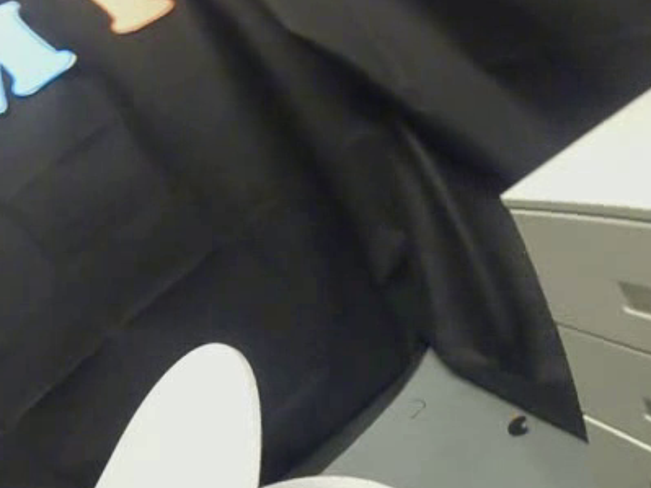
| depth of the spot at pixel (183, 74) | 113.6 centimetres |
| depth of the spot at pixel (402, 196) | 121.7 centimetres |
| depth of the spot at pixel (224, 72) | 117.7 centimetres |
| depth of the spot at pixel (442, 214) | 118.0 centimetres |
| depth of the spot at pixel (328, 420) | 116.3 centimetres |
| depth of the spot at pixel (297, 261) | 118.8 centimetres |
